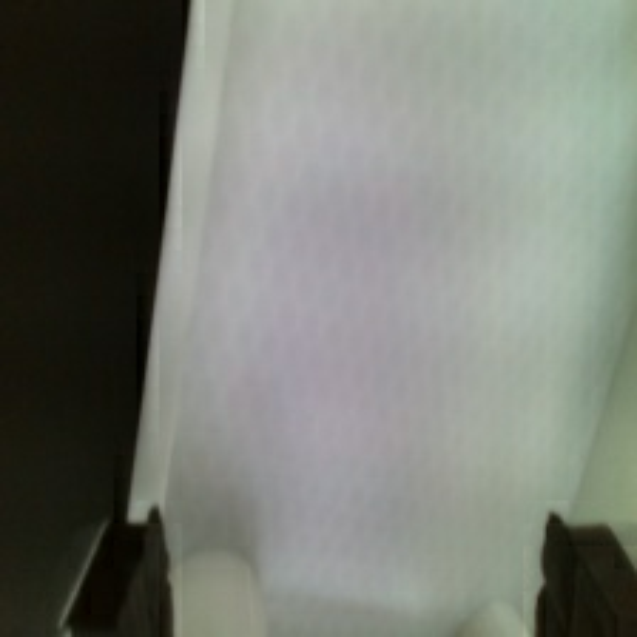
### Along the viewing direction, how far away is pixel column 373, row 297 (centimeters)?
12.8

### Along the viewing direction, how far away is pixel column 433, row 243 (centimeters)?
12.9

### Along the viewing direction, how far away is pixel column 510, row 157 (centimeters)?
12.9

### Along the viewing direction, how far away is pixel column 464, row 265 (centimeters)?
13.3

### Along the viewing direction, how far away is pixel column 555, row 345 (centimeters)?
14.7

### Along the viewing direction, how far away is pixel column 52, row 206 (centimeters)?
10.3

